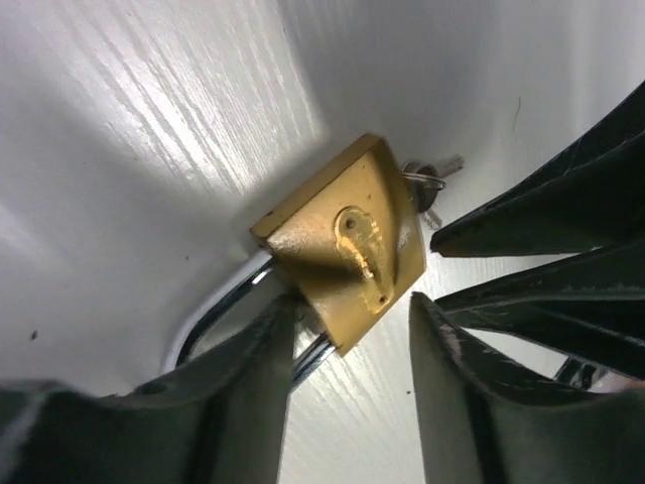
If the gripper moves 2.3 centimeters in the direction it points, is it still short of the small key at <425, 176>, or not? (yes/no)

Yes

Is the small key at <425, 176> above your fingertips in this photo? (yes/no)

Yes

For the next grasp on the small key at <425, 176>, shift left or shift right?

Right

